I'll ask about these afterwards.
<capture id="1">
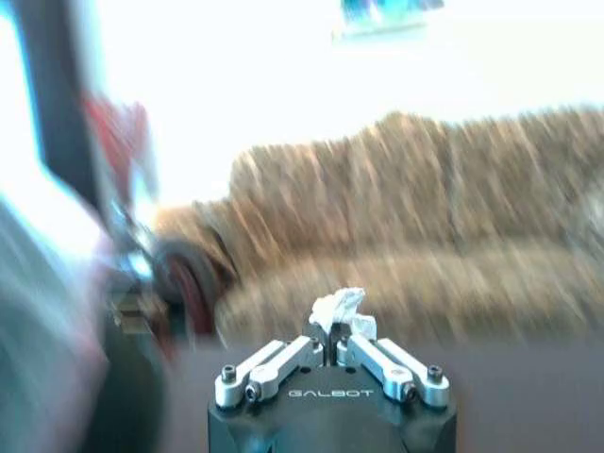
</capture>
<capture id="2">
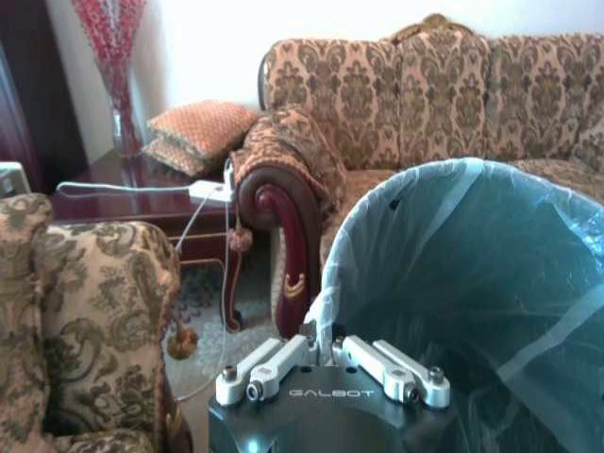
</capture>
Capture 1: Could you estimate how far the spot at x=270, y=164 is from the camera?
Around 1.58 meters.
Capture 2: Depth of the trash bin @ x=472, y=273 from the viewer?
Around 0.25 meters.
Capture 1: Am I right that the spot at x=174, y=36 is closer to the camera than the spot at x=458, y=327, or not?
No.
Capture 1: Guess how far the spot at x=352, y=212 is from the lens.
Around 1.49 meters.
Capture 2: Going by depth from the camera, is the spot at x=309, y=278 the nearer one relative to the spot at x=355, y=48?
Yes.
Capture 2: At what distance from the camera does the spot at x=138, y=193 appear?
Around 1.38 meters.
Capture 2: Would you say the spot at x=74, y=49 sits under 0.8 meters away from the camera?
No.
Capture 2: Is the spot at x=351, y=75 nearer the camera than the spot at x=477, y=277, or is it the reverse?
The spot at x=477, y=277.
